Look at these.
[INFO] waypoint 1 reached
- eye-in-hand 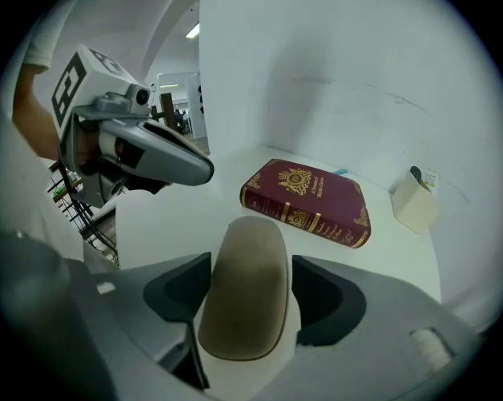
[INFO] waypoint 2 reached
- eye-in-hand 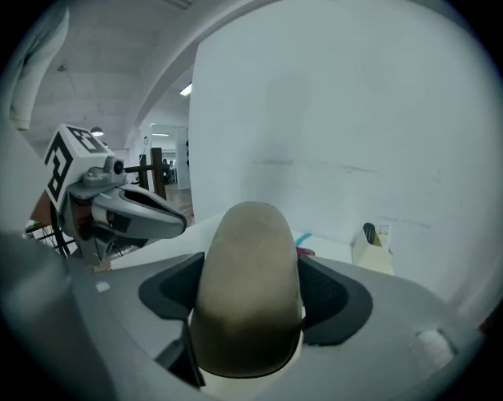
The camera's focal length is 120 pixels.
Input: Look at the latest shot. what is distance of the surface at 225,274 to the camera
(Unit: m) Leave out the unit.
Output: 0.063
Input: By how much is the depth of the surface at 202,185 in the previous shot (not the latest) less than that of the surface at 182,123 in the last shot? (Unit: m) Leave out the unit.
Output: 3.046
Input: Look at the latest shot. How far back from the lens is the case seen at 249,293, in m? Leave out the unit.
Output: 0.058
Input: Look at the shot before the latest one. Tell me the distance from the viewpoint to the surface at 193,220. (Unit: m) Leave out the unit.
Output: 0.210
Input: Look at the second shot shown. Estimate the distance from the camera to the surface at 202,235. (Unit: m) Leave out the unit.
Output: 0.440
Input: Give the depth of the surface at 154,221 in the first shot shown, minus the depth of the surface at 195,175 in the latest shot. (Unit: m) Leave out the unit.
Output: -0.611
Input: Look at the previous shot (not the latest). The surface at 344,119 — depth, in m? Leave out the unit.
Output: 0.273
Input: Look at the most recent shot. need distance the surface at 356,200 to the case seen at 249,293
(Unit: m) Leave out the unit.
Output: 0.466
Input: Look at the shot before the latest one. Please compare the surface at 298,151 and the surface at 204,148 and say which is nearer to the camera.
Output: surface at 298,151
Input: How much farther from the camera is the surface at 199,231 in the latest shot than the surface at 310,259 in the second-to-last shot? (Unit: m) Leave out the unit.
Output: 0.388
